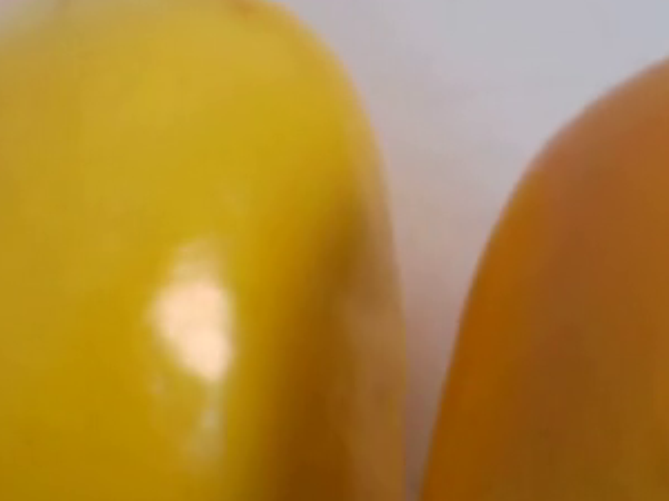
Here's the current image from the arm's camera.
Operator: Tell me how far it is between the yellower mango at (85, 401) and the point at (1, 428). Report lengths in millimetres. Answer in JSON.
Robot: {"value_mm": 8}
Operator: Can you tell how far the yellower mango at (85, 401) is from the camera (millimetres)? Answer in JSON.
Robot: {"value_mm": 112}
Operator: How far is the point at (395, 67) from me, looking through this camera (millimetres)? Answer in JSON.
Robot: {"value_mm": 171}
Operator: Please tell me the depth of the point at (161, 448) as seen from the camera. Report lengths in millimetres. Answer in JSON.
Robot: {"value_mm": 112}
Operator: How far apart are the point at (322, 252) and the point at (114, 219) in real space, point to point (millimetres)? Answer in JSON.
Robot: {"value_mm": 22}
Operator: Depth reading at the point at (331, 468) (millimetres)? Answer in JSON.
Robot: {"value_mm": 126}
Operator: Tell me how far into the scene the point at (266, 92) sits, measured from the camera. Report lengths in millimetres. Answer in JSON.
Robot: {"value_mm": 132}
